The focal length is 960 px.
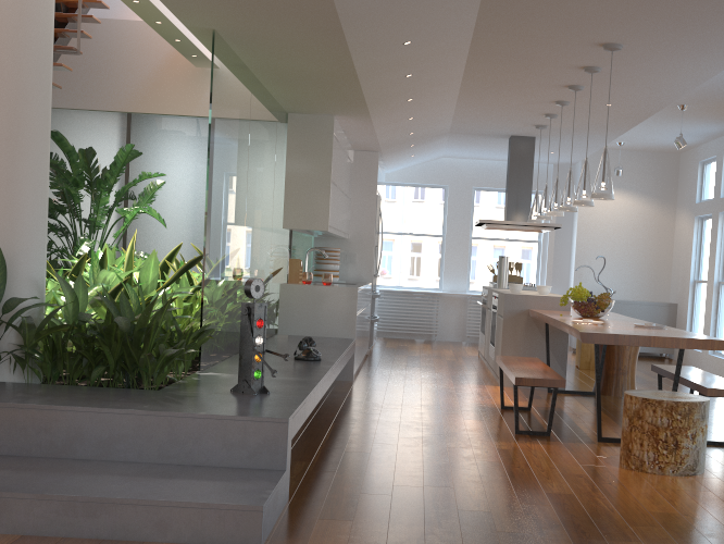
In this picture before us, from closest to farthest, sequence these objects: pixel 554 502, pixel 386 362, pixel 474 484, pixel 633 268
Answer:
pixel 554 502
pixel 474 484
pixel 386 362
pixel 633 268

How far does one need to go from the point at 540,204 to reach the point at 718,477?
447 centimetres

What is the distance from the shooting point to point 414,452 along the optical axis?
5.32m

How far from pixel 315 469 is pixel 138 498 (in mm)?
1429

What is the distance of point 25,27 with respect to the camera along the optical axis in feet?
15.6

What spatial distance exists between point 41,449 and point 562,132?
734cm

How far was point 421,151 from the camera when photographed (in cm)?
1188

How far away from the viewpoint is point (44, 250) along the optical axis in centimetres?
489

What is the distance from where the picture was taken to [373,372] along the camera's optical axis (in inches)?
358

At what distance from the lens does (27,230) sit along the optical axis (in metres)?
4.79

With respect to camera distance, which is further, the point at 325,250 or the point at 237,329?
the point at 325,250

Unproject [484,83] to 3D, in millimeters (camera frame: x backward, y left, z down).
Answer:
(-7801, -987, -1515)

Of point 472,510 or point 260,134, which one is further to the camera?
point 260,134

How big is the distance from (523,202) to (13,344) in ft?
22.8

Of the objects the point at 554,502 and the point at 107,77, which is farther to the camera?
the point at 107,77

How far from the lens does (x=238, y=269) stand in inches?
255

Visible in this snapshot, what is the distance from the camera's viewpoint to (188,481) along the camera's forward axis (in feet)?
12.3

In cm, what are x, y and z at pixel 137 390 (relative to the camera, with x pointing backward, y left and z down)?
(-465, 107, 56)

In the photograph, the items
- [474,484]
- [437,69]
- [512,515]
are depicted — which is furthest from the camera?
[437,69]

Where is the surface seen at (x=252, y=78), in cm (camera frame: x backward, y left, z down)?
(-668, 73, -130)

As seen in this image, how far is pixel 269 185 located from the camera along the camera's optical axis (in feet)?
24.9

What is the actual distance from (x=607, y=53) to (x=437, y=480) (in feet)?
11.0

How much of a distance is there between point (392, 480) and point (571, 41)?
3194 millimetres
